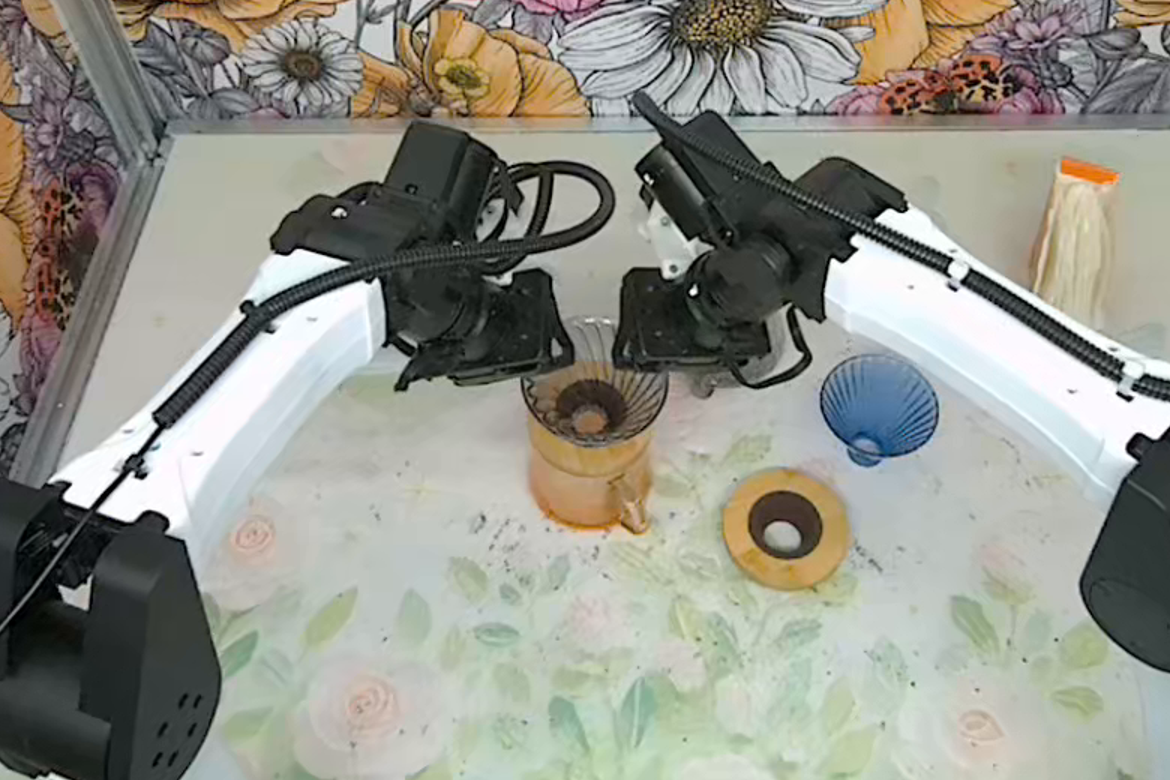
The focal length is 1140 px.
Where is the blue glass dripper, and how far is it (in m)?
(882, 405), 0.968 m
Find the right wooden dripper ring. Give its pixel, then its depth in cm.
(788, 528), 93.9 cm
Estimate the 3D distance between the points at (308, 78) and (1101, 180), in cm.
81.2
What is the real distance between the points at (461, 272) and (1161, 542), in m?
0.43
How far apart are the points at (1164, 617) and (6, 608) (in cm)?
49.1
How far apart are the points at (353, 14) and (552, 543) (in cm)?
57.7
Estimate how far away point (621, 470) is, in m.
0.89
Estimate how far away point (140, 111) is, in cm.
123.6
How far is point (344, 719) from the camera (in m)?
0.84
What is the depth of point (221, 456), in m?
0.50
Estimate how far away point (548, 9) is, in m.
1.16
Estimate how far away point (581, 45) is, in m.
1.20
